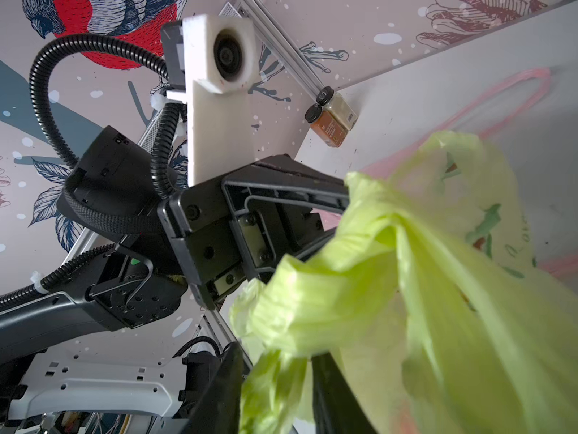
From the lens, point column 194, row 243 is about 0.122 m away.
The segment joining point column 146, row 157 and point column 194, row 243 has a length of 0.098 m.
Point column 146, row 157 lies at roughly 0.177 m from the camera.
Point column 252, row 171 sits 0.129 m from the camera.
The distance between the camera and point column 22, row 88 comes out to 0.451 m.
The distance of point column 93, row 14 from point column 36, row 417 is about 0.682 m.
